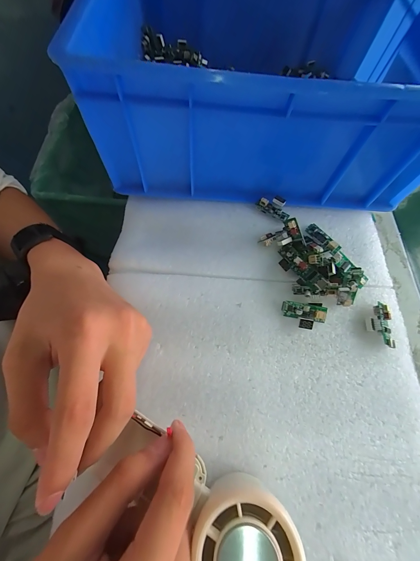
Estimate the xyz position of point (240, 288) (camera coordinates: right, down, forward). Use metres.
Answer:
(0.029, 0.007, 0.230)

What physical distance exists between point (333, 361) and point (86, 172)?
0.959m

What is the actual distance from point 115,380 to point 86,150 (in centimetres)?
95.7

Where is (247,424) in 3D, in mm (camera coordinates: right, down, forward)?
(28, 108, 186)

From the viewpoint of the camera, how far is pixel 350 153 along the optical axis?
8.65 inches

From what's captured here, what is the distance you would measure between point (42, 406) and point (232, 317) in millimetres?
145

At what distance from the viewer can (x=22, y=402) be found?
0.443ft

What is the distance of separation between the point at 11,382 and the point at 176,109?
0.696 feet

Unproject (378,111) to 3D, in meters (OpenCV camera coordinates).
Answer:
(0.124, -0.124, 0.181)

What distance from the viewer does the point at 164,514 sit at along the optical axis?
0.114 meters

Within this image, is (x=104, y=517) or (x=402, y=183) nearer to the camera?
(x=104, y=517)

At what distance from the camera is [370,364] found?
211 mm

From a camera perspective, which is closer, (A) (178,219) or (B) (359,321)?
(B) (359,321)

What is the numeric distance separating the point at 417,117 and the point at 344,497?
0.926ft

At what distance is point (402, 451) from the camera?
0.614 ft

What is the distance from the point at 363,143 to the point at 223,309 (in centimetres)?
18.4

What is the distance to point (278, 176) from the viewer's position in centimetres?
25.8

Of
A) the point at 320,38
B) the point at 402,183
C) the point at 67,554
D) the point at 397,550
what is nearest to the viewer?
the point at 67,554

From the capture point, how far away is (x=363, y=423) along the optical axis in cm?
19.2

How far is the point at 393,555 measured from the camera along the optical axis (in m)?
0.165

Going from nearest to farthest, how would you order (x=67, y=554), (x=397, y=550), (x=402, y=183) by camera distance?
(x=67, y=554) < (x=397, y=550) < (x=402, y=183)

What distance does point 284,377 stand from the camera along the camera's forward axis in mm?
202

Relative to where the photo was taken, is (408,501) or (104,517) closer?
(104,517)
